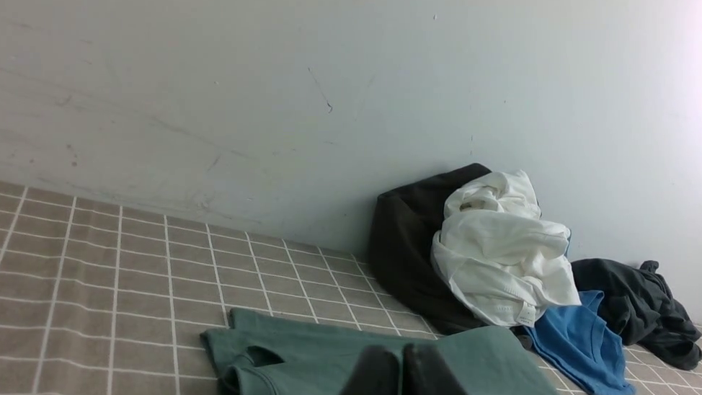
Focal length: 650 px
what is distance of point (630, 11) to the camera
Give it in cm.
~86.3 centimetres
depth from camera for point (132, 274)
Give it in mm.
~648 millimetres
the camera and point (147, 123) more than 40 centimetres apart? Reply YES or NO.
YES
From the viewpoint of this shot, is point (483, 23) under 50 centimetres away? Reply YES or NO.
NO
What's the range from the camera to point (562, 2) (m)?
~0.834 metres
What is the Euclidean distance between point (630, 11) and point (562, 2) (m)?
~0.105 metres
